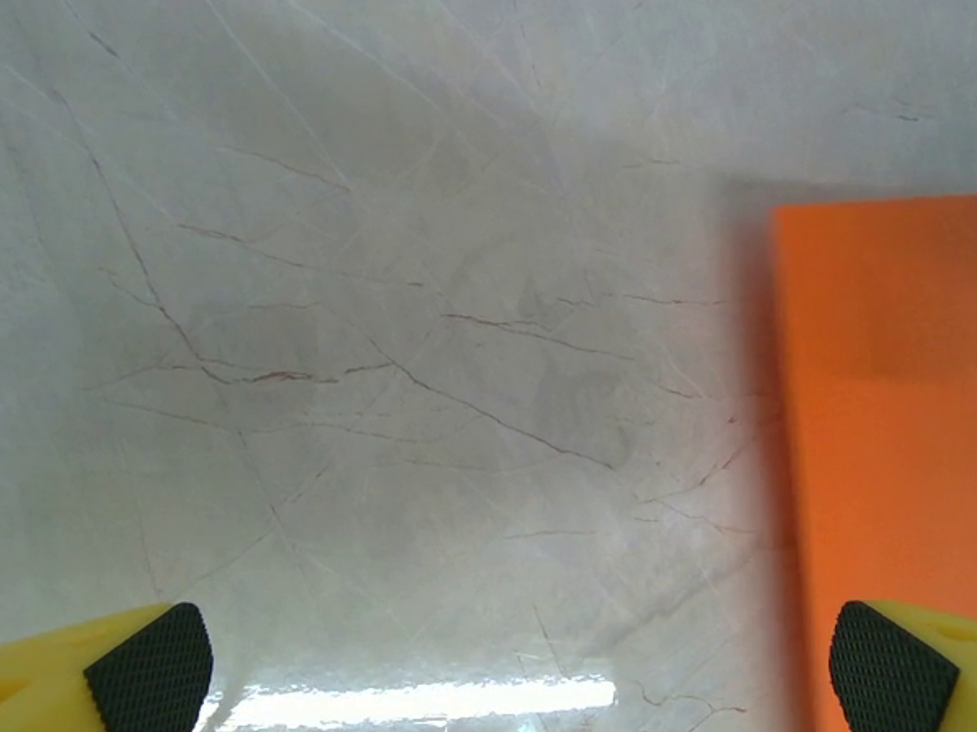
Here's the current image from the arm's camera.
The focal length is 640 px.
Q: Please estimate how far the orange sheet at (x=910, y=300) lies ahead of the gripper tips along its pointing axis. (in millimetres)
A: Along the tool axis, the orange sheet at (x=910, y=300) sits beyond the tool tip by 113 mm.
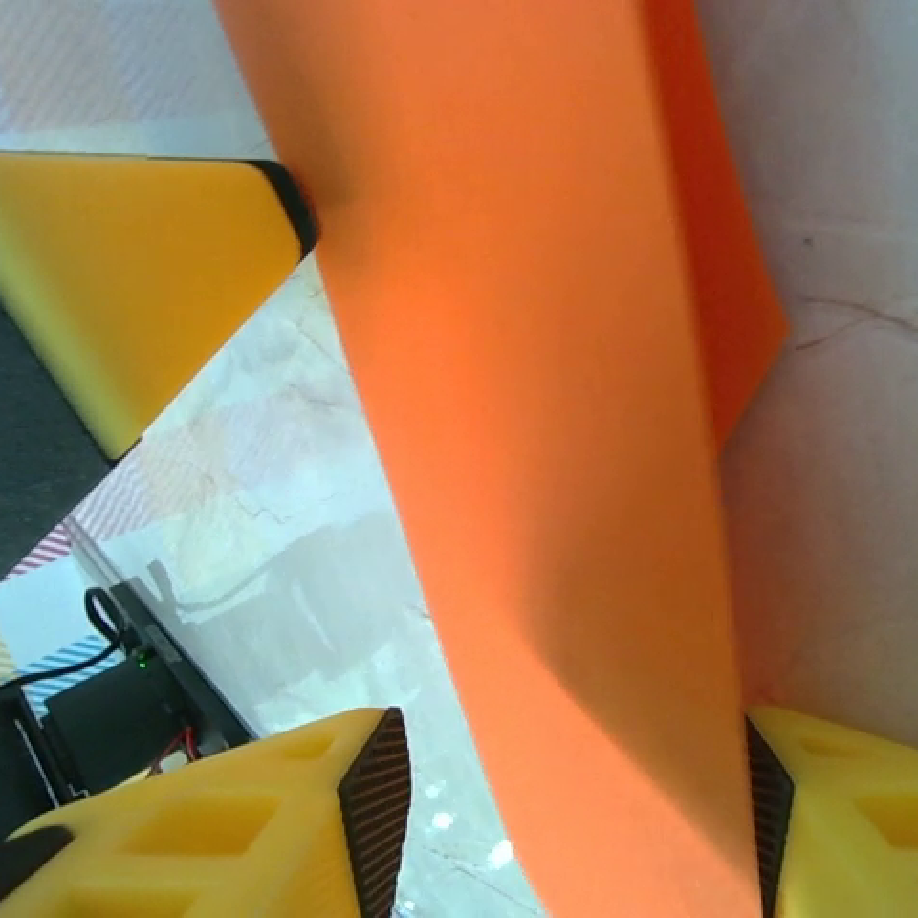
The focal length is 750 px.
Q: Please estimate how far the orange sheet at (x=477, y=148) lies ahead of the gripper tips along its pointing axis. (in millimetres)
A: Along the tool axis, the orange sheet at (x=477, y=148) sits beyond the tool tip by 33 mm.
